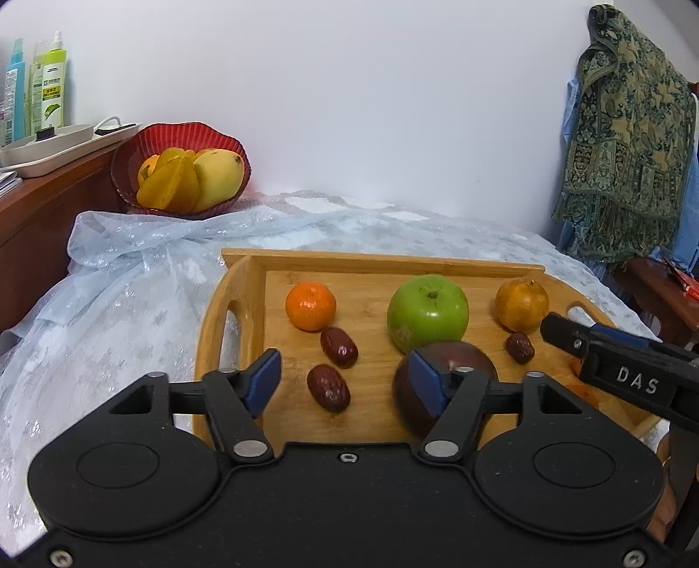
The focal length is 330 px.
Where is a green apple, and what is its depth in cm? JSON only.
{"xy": [428, 310], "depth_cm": 21.0}
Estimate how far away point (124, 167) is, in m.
0.383
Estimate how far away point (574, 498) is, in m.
0.037
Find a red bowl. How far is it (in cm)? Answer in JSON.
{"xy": [195, 136], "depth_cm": 47.9}
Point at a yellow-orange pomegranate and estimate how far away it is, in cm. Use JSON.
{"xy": [520, 298], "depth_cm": 25.8}
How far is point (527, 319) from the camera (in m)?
0.254
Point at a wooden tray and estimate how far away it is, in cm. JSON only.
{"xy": [258, 281], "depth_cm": 27.7}
